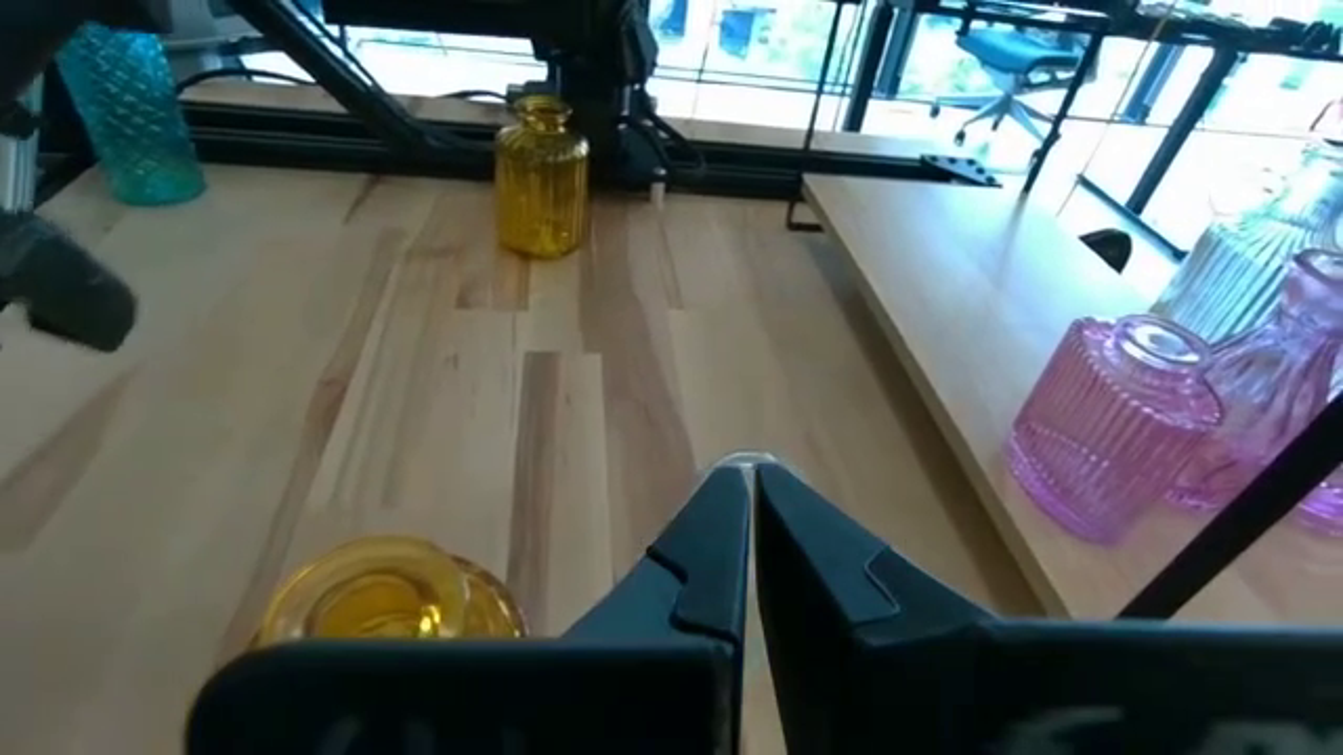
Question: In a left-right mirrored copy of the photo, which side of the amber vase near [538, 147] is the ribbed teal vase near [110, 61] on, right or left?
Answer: right

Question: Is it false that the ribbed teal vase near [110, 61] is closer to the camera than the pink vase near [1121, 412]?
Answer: yes

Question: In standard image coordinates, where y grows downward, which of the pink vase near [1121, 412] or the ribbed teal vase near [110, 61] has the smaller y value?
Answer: the ribbed teal vase

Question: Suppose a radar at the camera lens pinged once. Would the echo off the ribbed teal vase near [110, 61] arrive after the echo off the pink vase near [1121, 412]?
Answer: yes

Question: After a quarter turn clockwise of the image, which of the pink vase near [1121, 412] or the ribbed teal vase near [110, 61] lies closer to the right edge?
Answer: the ribbed teal vase

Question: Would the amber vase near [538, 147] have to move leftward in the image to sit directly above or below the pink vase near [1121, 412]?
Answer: no

